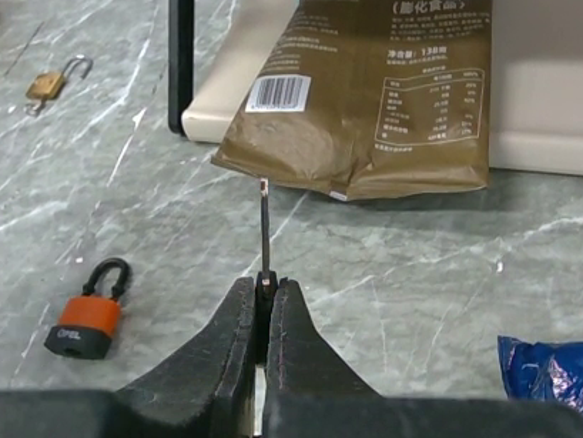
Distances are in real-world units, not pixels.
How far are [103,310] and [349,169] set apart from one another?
0.677 ft

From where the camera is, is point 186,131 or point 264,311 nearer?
point 264,311

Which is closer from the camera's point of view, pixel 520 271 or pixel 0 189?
pixel 520 271

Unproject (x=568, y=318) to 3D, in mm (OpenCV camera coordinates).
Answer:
(167, 60, 337)

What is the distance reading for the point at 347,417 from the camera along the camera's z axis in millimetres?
33

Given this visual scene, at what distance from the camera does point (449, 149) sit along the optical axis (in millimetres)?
377

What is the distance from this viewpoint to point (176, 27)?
487 mm

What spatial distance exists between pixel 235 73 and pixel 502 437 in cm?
49.9

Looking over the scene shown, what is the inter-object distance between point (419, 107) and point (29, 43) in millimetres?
527

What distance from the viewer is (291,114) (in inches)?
16.38

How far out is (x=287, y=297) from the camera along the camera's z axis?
12.6cm

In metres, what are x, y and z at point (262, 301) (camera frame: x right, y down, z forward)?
(-0.006, 0.019, 0.126)

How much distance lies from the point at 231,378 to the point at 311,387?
12 mm

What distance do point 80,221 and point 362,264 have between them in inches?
10.14

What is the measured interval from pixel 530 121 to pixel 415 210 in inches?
3.97

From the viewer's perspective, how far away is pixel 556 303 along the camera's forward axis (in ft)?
1.131

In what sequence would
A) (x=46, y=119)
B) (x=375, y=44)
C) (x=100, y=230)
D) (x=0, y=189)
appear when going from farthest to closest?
(x=46, y=119)
(x=0, y=189)
(x=100, y=230)
(x=375, y=44)

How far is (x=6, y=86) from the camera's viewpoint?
0.652 meters

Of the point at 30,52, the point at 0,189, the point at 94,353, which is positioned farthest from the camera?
the point at 30,52

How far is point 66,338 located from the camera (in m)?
0.394

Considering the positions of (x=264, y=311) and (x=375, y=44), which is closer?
(x=264, y=311)

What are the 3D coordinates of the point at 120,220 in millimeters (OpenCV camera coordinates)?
(-147, 1, 481)

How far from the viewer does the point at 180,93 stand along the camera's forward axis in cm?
49.9
